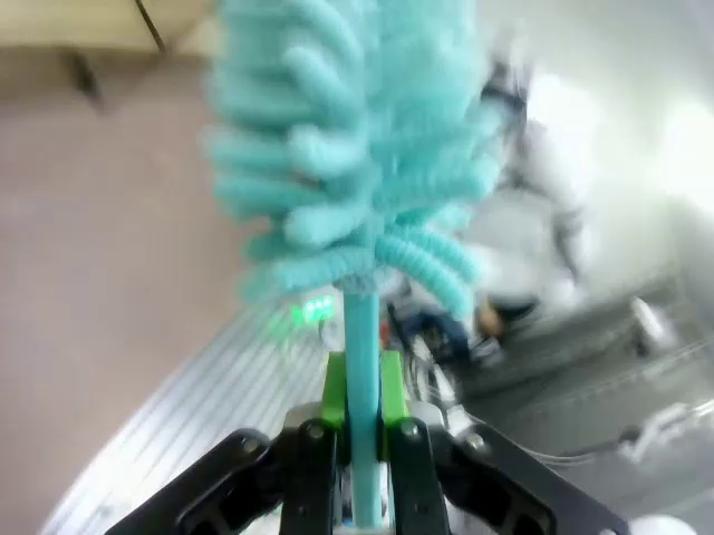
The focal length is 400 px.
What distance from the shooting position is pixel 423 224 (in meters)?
0.10

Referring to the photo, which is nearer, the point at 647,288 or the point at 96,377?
the point at 96,377

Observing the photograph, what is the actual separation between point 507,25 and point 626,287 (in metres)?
2.60

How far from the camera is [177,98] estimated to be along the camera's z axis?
26.73 inches

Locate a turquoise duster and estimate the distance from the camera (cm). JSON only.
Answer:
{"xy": [357, 168], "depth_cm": 9.2}

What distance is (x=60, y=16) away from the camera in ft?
0.96

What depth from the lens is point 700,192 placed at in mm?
2104

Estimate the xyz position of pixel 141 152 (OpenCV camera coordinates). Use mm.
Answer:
(-342, -192, 559)

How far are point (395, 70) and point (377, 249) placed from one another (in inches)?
1.73

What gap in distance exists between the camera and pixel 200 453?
467 millimetres

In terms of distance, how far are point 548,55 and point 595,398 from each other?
8.778 ft

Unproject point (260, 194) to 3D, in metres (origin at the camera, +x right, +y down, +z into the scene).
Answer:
(-0.023, -0.019, 0.093)

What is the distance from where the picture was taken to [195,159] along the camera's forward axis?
66.8 centimetres

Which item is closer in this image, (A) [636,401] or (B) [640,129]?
(A) [636,401]

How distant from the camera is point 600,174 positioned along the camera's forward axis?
9.591ft

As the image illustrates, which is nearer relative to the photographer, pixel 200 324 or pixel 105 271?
pixel 105 271

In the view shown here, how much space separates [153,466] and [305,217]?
1.497ft

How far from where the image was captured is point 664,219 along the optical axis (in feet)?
9.33
